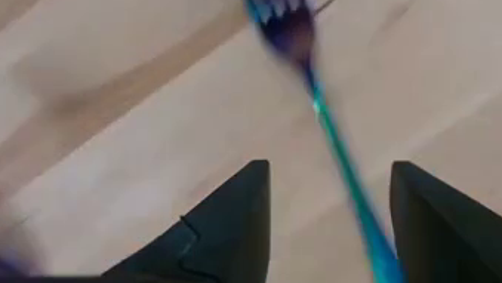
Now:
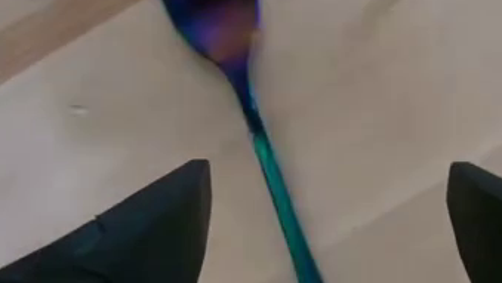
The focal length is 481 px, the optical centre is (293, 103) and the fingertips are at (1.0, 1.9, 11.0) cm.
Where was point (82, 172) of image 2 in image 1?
[208, 142]
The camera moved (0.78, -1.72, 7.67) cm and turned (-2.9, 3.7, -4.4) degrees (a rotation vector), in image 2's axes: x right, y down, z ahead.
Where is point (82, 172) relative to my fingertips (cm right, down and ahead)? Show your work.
Same point in image 1: (208, 142)
Lens distortion: small
Without the rotation = (208, 142) rotated by (2.9, -3.7, 4.4) degrees = (174, 110)
Disparity in x = 174 - 82 = 92 px
Pixels from centre = 174 - 293 = -119 px
Depth = (focal length * move right - pixels from centre * move ahead) / disparity = (481 * 0.78 - (-119) * 7.67) / 92 = (375.18 - (-912.73)) / 92 = 1287.91 / 92 = 14.0 cm
Right of the camera = (x - centre x) * depth / focal length = (82 - 293) * 14.0 / 481 = -6.1 cm
Down from the camera = (y - centre y) * depth / focal length = (172 - 103) * 14.0 / 481 = 2.0 cm
Offset = (right, down, depth) - fingertips = (-6.1, 2.0, 14.0) - (1.0, 1.9, 11.0) = (-7.1, 0.1, 3.0) cm
Would closing now pinch that exact spot? no
